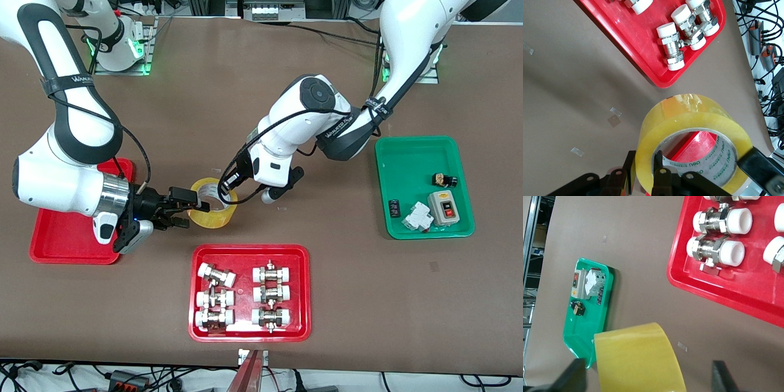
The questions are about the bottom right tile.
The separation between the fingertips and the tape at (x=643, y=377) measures 1.3 cm.
